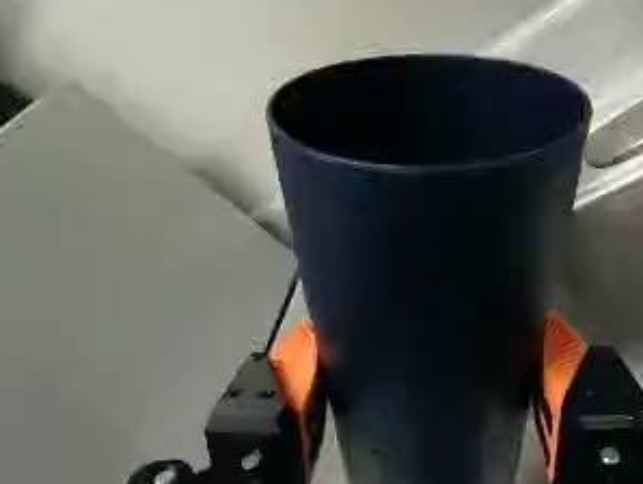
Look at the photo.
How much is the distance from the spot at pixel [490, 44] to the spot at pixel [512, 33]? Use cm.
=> 2
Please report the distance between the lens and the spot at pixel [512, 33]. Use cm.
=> 43
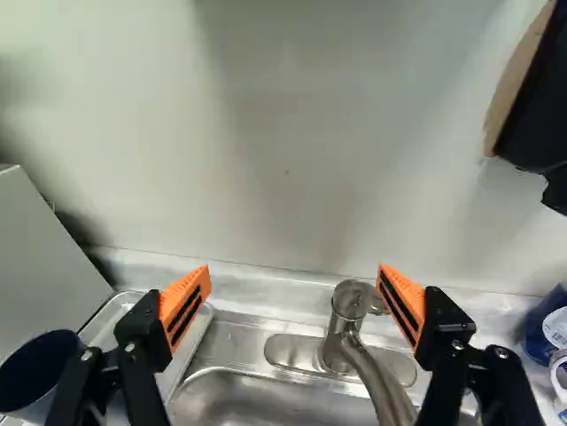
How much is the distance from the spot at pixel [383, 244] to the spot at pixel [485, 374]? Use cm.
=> 26
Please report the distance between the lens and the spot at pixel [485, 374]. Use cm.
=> 10
